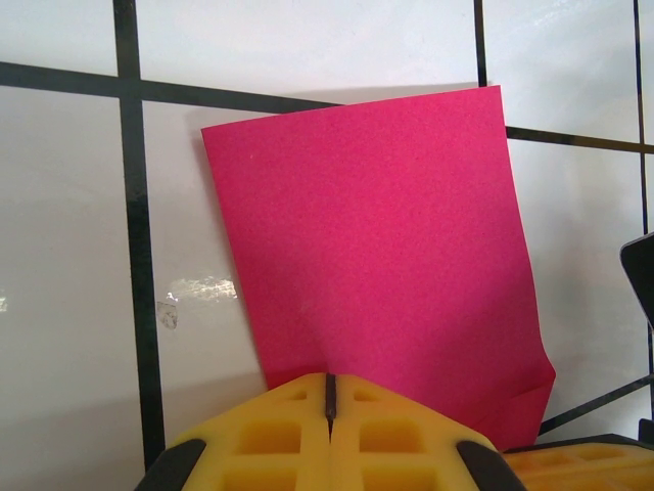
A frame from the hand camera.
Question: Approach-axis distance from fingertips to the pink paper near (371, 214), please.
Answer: 2.8 centimetres

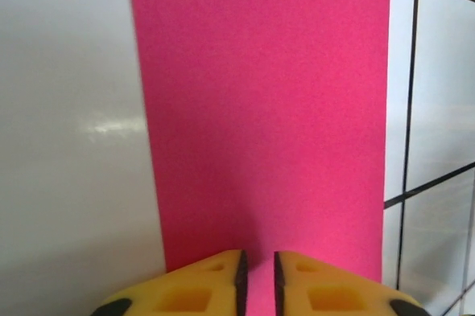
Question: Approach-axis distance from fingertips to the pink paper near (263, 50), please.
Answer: 2.5 centimetres

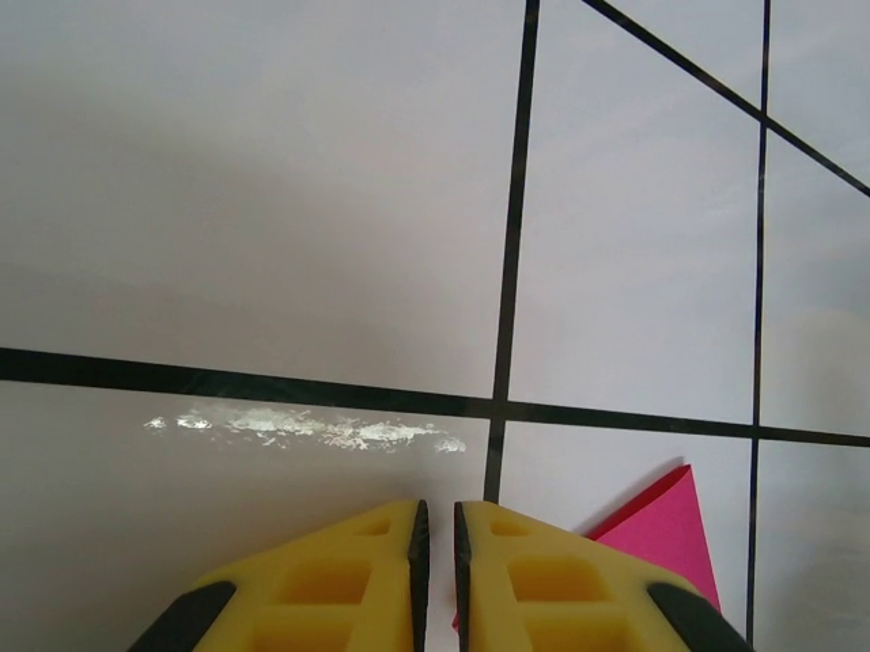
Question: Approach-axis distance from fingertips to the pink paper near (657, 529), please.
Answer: 2.6 centimetres

